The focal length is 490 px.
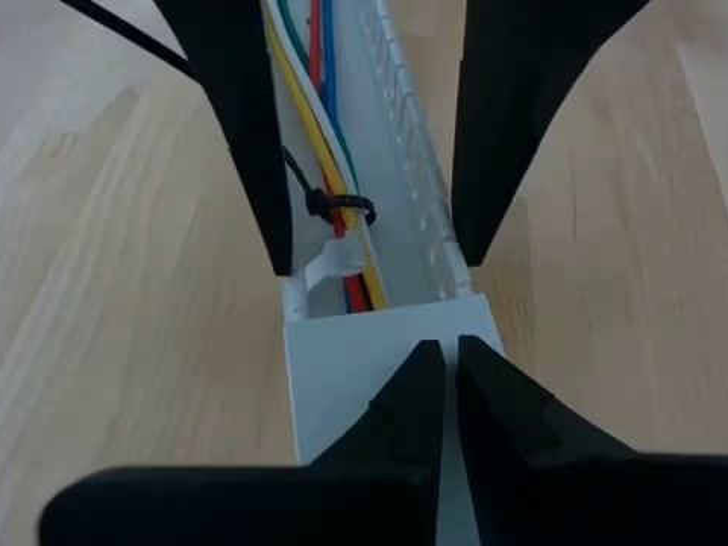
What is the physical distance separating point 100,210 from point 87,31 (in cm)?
11.2

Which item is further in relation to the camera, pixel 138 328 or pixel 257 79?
pixel 138 328

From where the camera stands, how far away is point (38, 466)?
146 millimetres

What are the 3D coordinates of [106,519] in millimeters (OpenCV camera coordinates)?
(-19, 18, 37)

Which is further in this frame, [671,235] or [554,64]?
[671,235]

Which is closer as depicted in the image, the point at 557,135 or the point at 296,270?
the point at 296,270

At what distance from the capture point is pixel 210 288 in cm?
17.5

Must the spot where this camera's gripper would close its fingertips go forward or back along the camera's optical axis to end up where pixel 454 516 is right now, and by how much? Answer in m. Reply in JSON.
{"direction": "back", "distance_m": 0.020}

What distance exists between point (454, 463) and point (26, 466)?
12.8 cm

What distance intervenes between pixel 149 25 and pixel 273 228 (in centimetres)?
19.2

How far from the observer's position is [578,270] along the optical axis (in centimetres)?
17.9

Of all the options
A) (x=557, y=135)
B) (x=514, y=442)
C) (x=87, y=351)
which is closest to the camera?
(x=514, y=442)

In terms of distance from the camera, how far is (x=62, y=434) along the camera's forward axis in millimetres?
151

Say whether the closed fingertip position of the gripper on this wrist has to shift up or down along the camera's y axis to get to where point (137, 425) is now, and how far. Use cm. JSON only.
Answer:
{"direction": "down", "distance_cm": 2.6}

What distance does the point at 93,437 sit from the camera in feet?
0.493

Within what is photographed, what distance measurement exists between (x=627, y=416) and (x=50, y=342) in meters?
0.189

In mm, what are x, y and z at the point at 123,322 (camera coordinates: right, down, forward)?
(-80, 16, 169)

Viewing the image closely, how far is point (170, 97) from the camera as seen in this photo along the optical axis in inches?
8.77

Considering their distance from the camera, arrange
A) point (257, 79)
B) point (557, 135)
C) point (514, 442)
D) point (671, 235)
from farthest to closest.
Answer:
point (557, 135) → point (671, 235) → point (257, 79) → point (514, 442)

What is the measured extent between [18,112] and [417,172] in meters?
0.180

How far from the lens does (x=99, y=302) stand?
0.173 metres

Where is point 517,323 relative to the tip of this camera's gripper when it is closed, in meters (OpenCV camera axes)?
(0.036, -0.002, 0.060)

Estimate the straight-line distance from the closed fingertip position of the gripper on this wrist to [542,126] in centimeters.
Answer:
5.9

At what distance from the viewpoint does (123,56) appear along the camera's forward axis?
0.236m

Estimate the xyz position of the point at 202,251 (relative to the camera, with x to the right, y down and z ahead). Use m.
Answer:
(-0.058, -0.008, 0.183)

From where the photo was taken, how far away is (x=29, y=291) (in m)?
0.175

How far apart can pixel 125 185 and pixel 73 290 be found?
0.046 m
